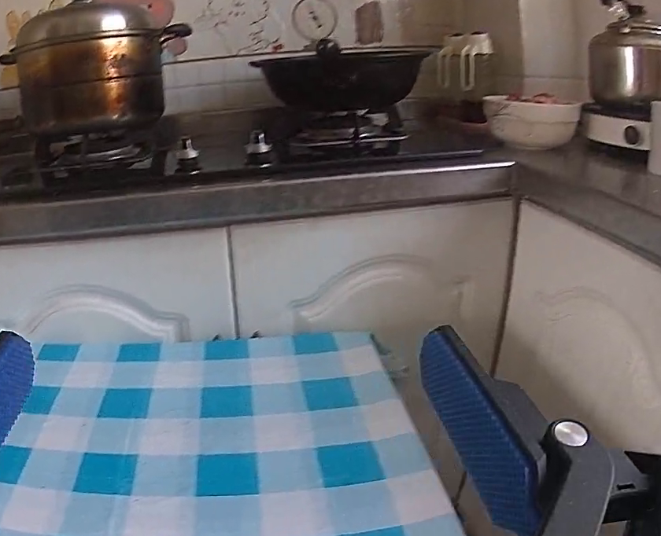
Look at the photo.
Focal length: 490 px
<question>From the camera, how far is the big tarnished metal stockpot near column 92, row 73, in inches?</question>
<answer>about 24.1 in</answer>
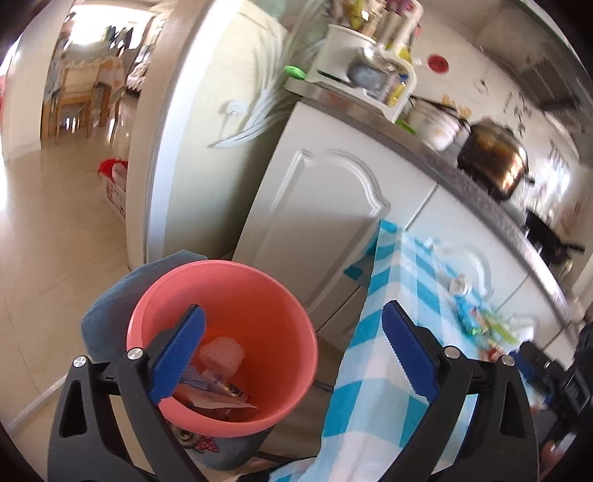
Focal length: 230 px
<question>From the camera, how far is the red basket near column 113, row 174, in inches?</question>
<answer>about 31.6 in</answer>
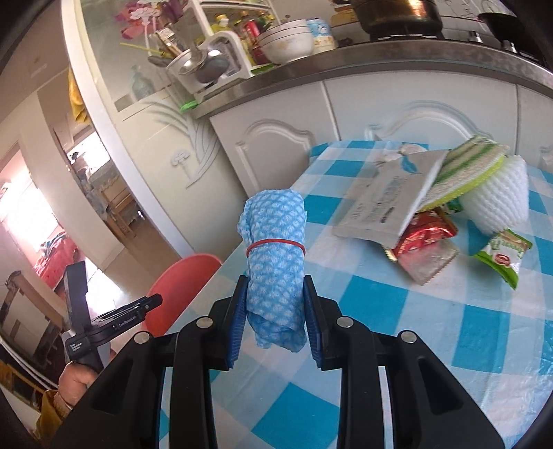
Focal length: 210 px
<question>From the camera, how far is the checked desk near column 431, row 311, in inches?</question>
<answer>about 5.2 in</answer>
